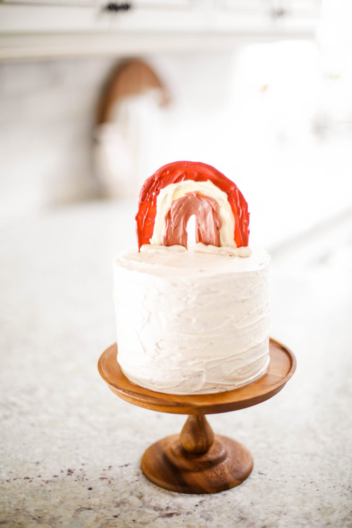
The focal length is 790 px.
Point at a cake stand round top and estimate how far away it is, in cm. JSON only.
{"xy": [200, 400], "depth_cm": 76.4}
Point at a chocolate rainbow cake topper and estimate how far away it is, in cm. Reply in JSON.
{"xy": [189, 201], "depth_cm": 82.0}
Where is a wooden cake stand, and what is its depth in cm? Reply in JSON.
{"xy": [197, 436], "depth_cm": 86.3}
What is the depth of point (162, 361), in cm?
77.6
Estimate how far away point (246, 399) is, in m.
0.766
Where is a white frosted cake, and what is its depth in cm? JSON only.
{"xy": [191, 291], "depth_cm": 75.4}
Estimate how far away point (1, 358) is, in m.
1.109
